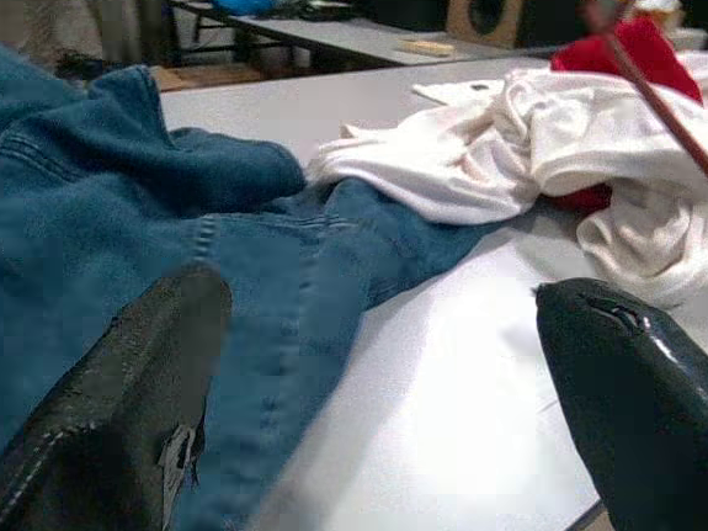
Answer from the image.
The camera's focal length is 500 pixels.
In this picture, how far from the camera is point <12, 388>?
0.19 metres
So is point <541, 424> further from the camera than 0.1 metres, would you say?
Yes
How far is point <376, 170> from me, looking through this camera?
0.35 metres
